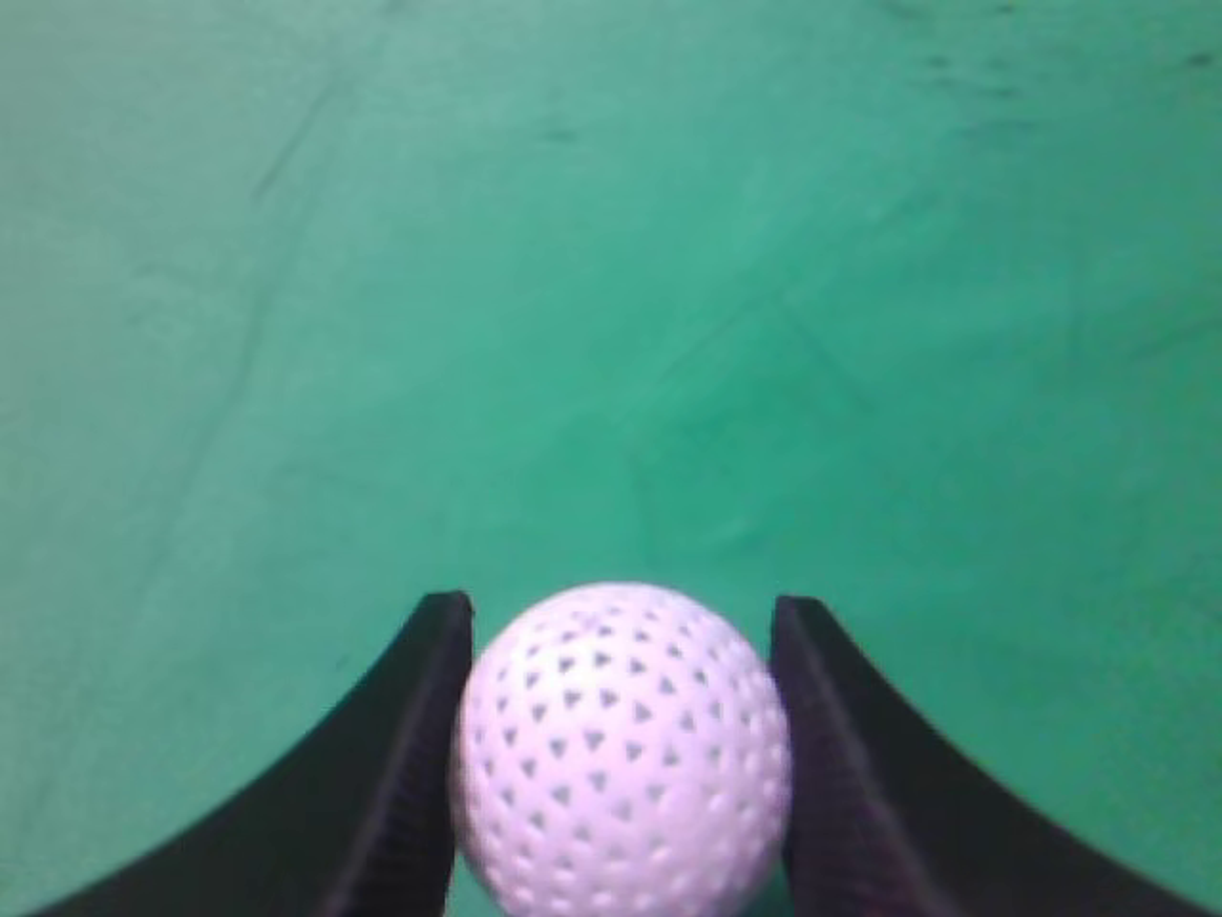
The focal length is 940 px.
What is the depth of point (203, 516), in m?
0.18
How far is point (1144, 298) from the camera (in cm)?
18.0
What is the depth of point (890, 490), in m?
0.18
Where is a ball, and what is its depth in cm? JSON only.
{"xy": [621, 765], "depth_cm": 9.1}
